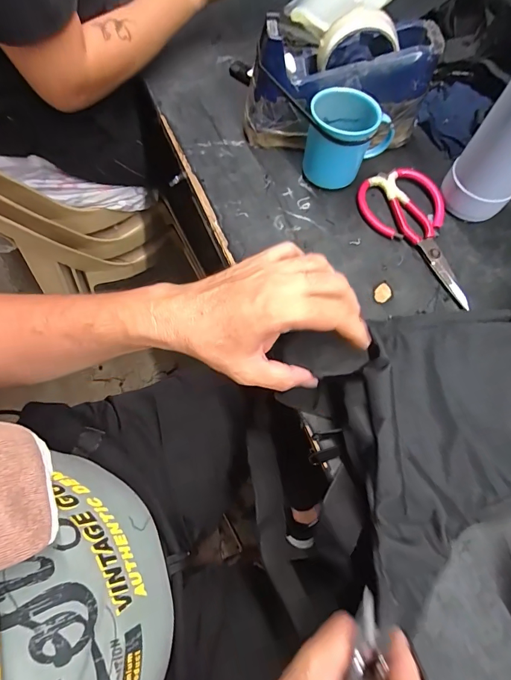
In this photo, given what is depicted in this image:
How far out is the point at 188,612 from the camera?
42.2 cm

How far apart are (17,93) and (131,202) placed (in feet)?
0.778

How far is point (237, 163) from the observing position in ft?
1.549

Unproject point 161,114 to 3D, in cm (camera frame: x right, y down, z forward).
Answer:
(-12.3, -29.4, 48.3)

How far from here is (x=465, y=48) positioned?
0.498 meters

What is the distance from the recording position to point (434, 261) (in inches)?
16.49

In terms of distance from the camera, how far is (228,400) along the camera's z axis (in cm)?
49.5

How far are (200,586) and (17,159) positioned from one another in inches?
28.01

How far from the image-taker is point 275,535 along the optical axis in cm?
37.9

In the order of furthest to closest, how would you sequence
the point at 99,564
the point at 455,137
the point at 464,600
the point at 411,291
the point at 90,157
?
the point at 90,157, the point at 455,137, the point at 411,291, the point at 464,600, the point at 99,564

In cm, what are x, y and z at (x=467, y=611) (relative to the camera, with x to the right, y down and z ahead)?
(17.7, 22.7, 30.9)

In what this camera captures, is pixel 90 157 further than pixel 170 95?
Yes

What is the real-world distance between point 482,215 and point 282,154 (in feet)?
0.832

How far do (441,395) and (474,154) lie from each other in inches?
10.12

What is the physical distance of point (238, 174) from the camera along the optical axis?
467 mm

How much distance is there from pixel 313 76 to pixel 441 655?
564mm

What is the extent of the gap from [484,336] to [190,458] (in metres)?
0.376

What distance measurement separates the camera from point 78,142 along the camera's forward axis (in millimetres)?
578

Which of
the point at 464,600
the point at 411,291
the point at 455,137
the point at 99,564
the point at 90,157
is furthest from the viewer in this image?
the point at 90,157

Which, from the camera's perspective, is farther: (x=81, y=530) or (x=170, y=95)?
(x=170, y=95)

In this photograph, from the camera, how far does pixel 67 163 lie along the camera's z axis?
0.630 meters

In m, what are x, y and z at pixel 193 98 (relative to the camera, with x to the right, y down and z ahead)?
(-0.086, -0.333, 0.511)

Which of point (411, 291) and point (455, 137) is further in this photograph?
point (455, 137)
